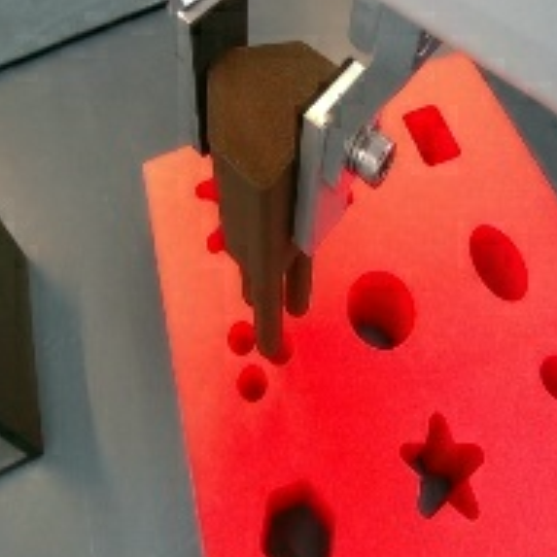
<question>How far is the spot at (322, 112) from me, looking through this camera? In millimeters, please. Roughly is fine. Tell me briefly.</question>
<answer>The spot at (322, 112) sits about 113 millimeters away.</answer>
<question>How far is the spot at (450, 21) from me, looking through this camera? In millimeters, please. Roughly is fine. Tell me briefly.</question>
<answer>The spot at (450, 21) sits about 70 millimeters away.</answer>
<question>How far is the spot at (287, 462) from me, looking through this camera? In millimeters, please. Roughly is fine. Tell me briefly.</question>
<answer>The spot at (287, 462) sits about 215 millimeters away.</answer>
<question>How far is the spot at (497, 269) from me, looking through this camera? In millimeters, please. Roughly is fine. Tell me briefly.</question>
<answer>The spot at (497, 269) sits about 273 millimeters away.</answer>
